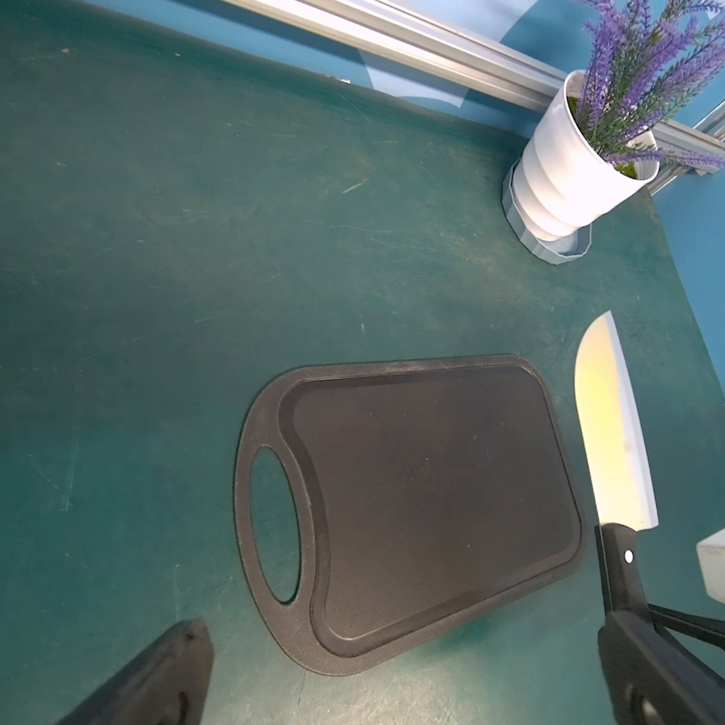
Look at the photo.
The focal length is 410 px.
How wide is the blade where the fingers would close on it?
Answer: 39 millimetres
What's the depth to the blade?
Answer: 283 millimetres
